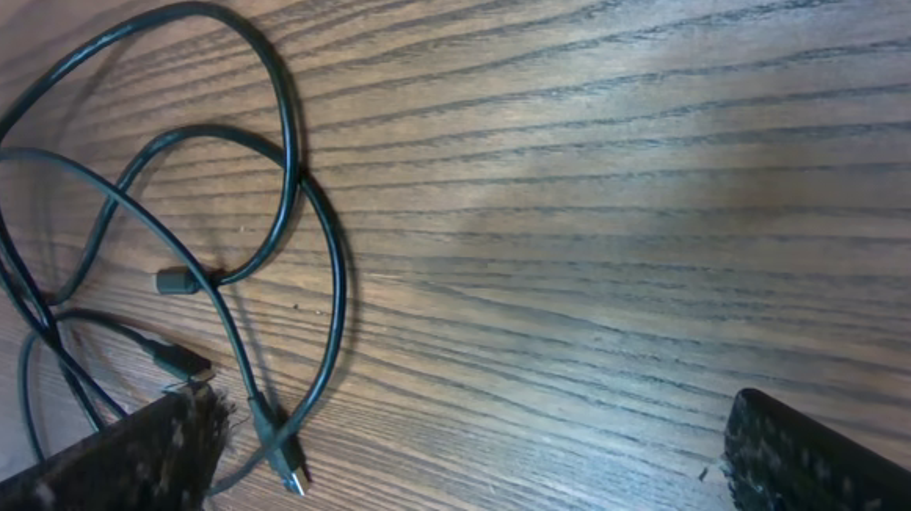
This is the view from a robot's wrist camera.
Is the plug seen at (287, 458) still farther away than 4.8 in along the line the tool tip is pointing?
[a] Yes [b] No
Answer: b
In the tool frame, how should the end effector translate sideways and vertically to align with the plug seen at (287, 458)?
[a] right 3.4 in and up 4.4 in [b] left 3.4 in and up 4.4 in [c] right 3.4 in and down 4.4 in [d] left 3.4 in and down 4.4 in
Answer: d
